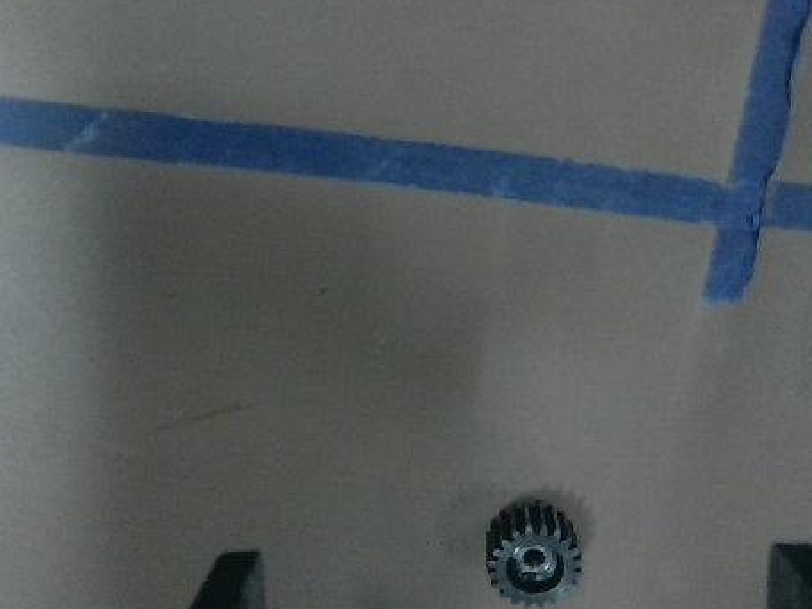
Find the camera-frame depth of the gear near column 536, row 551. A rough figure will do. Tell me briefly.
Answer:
Roughly 193 millimeters.
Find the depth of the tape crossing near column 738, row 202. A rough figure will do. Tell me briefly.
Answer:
Roughly 176 millimeters.
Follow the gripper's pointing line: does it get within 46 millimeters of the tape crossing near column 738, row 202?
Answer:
No
